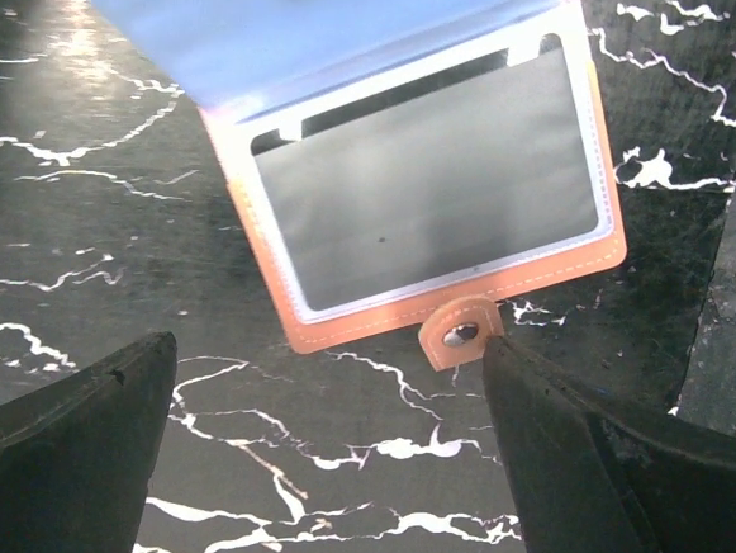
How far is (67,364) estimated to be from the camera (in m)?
0.183

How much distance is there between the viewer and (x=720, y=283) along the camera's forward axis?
17.8cm

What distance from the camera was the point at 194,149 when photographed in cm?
15.9

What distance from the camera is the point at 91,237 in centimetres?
16.8

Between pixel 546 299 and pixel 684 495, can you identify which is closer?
pixel 684 495

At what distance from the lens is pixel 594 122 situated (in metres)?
0.147

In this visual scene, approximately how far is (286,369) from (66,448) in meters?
0.099

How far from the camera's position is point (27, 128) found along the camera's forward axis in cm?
15.7

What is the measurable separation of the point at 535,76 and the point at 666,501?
108 mm

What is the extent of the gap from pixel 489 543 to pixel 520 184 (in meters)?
0.135

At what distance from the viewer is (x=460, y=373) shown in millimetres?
182

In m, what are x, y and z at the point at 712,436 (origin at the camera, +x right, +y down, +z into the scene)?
(0.051, 0.024, 0.084)

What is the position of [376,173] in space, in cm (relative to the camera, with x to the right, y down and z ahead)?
(0.2, -2.8, 15.2)

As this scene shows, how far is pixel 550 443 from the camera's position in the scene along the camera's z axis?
10.6cm

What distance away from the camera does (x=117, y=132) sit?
158 mm

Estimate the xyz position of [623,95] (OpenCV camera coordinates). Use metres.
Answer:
(0.069, -0.049, 0.153)

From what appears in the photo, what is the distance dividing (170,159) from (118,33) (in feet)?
0.120

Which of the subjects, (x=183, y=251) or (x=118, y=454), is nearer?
(x=118, y=454)

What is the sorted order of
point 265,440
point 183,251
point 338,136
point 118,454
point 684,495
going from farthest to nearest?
point 265,440
point 183,251
point 338,136
point 118,454
point 684,495

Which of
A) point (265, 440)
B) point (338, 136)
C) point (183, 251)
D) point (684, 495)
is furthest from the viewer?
point (265, 440)

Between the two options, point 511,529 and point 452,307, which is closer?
point 452,307

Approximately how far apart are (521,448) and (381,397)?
0.070 metres

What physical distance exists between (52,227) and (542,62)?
0.152 meters
